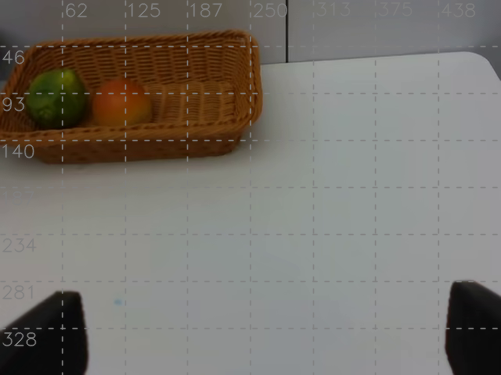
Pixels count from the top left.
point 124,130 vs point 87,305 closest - Point 87,305
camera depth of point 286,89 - 62.7 centimeters
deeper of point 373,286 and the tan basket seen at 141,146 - The tan basket seen at 141,146
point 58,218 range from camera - 49.7 centimeters
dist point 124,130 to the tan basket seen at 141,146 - 2.8 centimeters
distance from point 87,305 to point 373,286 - 25.4 centimeters
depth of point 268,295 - 41.8 centimeters
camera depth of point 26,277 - 44.9 centimeters
